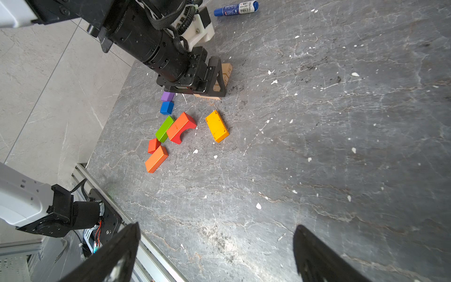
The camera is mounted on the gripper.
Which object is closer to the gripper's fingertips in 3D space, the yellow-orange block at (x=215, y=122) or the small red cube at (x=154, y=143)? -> the yellow-orange block
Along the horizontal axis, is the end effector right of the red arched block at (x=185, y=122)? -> yes
